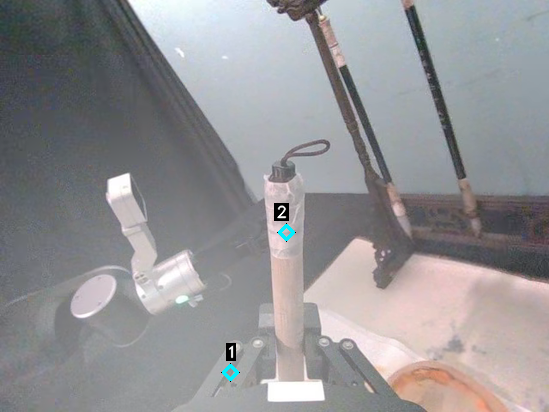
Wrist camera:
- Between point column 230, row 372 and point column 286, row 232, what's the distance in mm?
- 54 millimetres.
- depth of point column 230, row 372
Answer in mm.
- 120 millimetres.
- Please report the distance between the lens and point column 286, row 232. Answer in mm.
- 115 millimetres.
